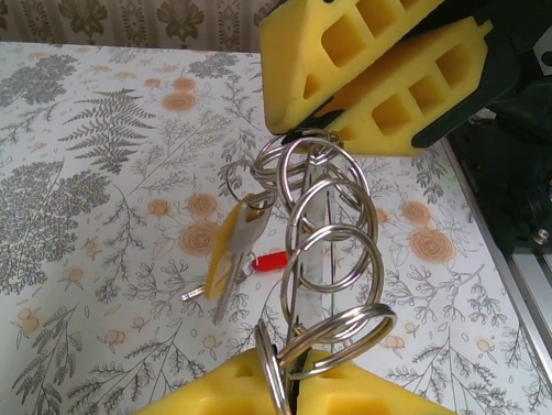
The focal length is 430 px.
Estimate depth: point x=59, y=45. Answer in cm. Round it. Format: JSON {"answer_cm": 60}
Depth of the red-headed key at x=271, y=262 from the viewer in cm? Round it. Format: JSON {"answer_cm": 35}
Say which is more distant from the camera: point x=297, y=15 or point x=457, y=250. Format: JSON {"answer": "point x=457, y=250"}
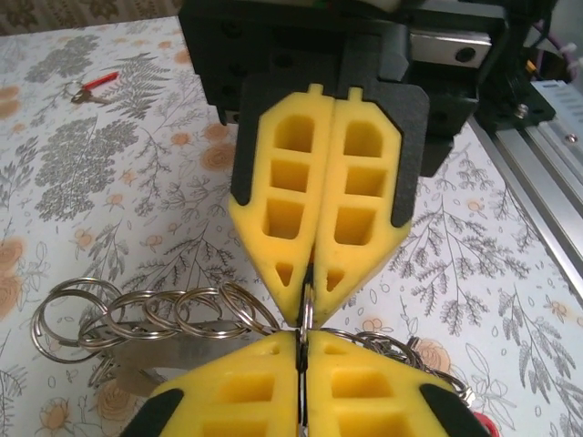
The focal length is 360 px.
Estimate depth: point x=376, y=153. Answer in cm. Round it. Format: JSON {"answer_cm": 10}
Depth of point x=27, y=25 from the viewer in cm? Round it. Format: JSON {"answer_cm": 61}
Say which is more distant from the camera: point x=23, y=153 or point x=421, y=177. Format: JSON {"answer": "point x=23, y=153"}
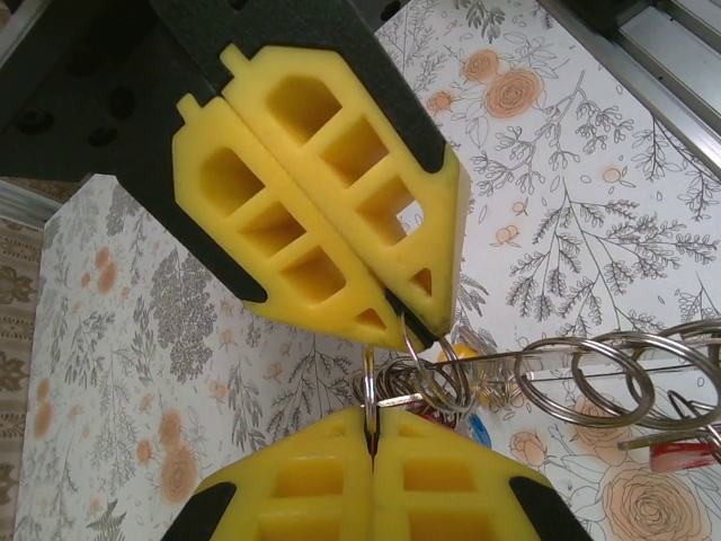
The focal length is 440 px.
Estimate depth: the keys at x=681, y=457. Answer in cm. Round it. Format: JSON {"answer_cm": 20}
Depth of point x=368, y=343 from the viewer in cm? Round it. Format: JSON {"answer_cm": 9}
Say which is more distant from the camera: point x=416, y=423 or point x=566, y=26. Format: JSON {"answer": "point x=566, y=26"}
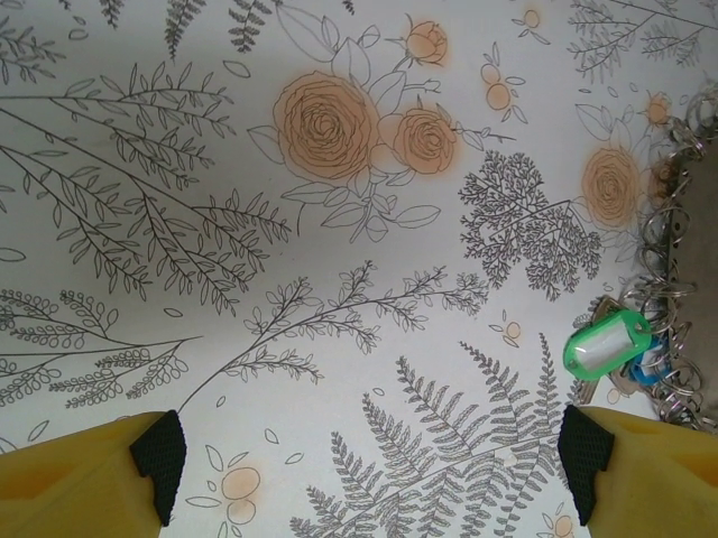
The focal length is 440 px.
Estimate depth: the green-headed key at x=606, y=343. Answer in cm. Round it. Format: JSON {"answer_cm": 21}
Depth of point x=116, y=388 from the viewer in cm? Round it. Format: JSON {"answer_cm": 13}
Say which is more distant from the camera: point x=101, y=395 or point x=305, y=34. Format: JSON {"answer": "point x=305, y=34"}
